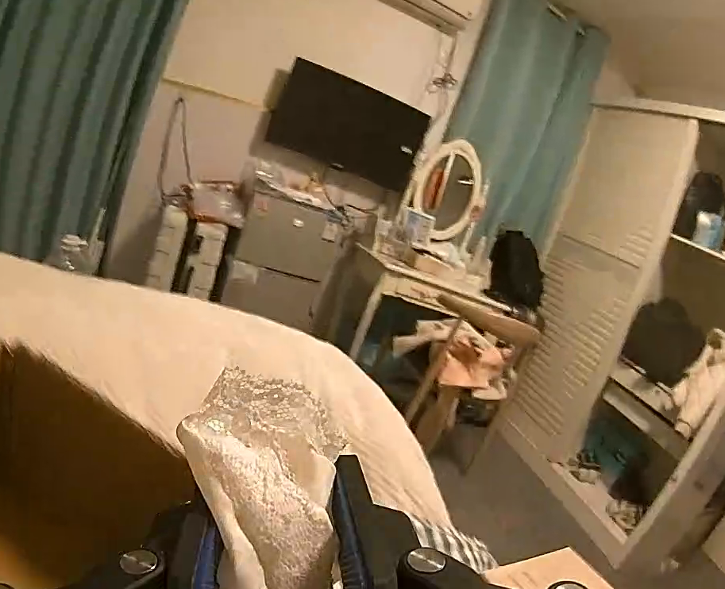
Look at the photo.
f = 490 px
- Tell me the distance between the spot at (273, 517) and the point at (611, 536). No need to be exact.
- 8 feet
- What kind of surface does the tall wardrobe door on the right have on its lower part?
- Horizontal louvred slats
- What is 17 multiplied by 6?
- 102
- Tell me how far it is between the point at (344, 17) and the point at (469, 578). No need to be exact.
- 8 feet
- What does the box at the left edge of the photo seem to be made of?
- Brown cardboard
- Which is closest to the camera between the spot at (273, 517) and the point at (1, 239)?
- the spot at (273, 517)
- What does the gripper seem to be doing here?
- It seems to be holding a piece of white, lacy fabric above a bed, next to an open box.
